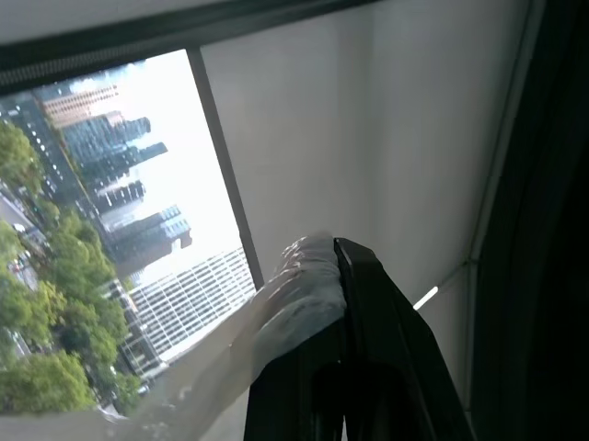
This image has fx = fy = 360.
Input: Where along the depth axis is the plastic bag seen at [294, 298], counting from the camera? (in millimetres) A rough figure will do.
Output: 75
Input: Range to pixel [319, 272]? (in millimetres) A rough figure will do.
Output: 82
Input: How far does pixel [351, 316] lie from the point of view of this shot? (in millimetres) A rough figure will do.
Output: 70
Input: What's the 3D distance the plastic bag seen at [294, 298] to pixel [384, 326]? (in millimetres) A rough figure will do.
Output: 19
